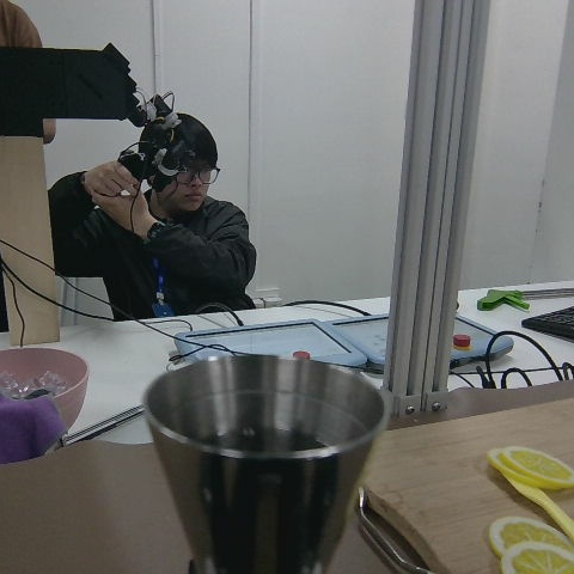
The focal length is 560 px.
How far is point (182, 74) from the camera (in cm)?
237.2
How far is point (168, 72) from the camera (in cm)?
235.4
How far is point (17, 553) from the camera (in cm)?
39.9
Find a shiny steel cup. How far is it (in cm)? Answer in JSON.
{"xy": [263, 439], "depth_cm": 12.8}
